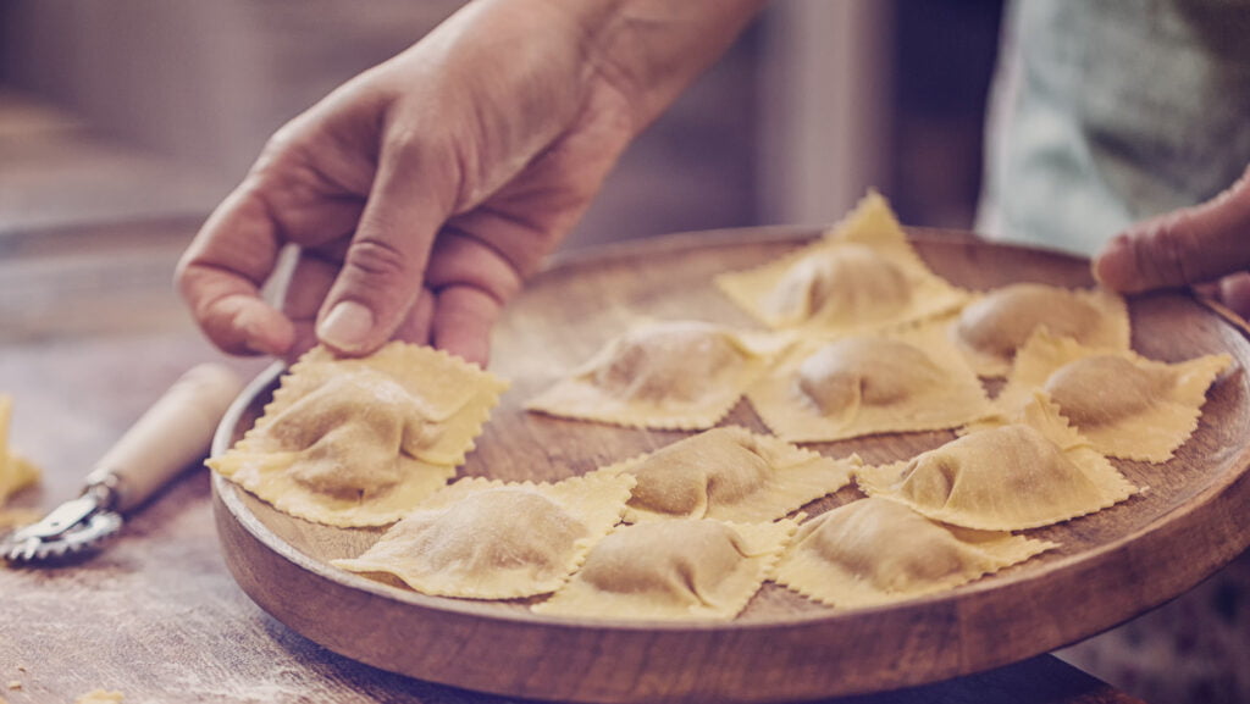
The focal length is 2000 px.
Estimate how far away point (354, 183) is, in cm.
60.2
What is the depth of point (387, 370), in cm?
57.3
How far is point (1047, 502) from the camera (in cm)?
50.0
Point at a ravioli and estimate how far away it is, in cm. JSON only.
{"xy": [498, 537], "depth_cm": 48.6}
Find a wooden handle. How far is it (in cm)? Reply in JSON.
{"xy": [167, 436], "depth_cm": 58.5}
